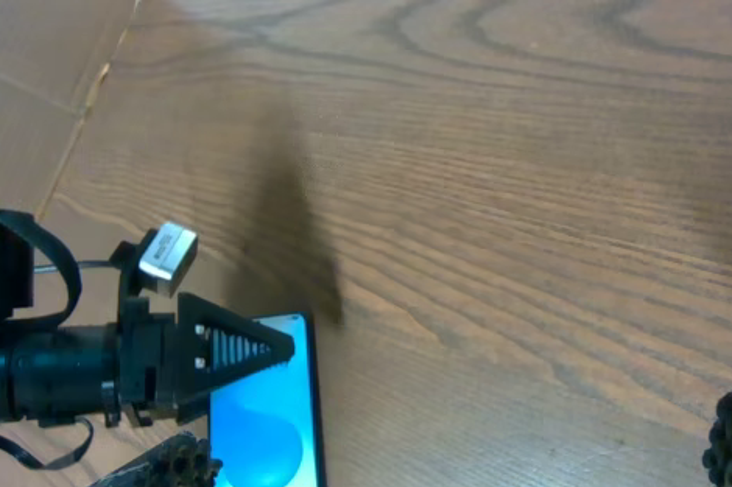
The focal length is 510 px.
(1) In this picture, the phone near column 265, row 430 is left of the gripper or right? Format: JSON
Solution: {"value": "left"}
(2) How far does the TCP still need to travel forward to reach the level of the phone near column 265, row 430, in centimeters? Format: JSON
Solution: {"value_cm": 20.2}
